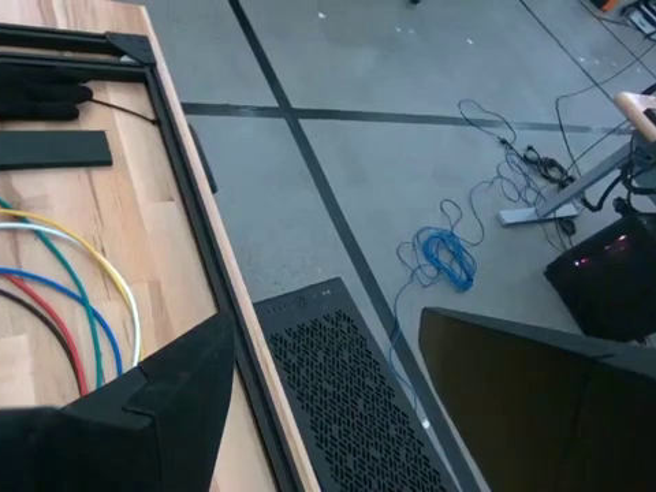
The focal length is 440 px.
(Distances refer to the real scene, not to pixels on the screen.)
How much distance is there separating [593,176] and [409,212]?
0.98 meters

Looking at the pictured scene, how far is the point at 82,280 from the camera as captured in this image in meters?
0.43

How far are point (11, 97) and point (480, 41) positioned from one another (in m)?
3.90

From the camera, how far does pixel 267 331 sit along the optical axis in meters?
0.80

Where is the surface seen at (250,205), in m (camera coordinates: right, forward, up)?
(-0.308, 1.725, 0.159)

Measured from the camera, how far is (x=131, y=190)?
20.10 inches

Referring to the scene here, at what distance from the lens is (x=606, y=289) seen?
211.4 centimetres

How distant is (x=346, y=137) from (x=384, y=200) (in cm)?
39.7

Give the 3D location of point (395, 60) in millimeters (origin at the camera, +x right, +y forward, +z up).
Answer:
(433, 2925, 1208)

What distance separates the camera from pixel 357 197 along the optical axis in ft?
6.65

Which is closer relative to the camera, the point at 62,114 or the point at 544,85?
the point at 62,114

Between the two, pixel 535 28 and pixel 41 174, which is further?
pixel 535 28

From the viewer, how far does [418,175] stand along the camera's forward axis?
2331mm

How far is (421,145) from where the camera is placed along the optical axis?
249.8cm

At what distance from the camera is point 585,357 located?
0.223 ft

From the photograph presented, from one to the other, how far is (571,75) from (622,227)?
9.049 ft

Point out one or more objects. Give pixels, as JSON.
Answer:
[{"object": "cables", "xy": [12, 280]}]

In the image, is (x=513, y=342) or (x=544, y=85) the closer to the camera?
(x=513, y=342)
